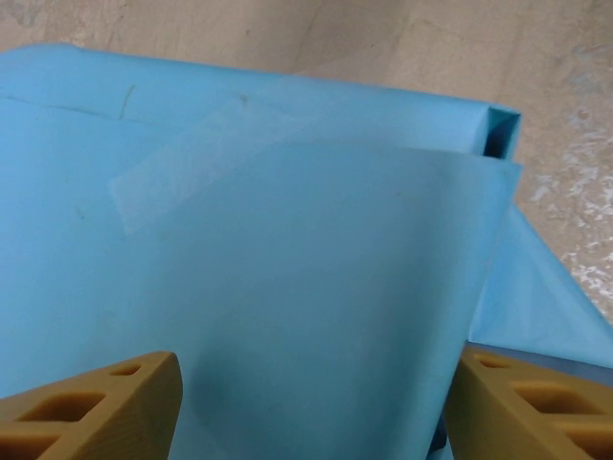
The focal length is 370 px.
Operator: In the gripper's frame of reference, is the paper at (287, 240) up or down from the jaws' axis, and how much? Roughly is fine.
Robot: 3 cm up.
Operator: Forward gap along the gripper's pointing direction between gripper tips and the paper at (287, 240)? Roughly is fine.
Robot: Roughly 1 cm.
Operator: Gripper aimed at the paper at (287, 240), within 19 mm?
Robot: No.
